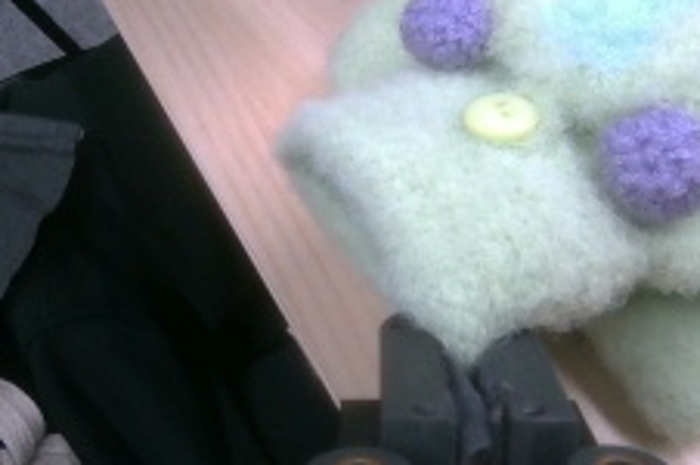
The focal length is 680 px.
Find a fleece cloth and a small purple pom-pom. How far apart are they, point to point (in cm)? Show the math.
Fleece cloth: pixel (698, 60), depth ≈ 8.0 cm
Small purple pom-pom: pixel (447, 13), depth ≈ 9.3 cm
Offset across the image ≈ 3.1 cm
Depth offset = 9.3 - 8.0 = 1.3 cm
Straight-line distance = √(offset across the image² + depth offset²) = √(3.1² + 1.3²) = 3.4 cm
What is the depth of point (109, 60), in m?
0.280
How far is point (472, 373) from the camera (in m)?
0.082
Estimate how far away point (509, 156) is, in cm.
8.5
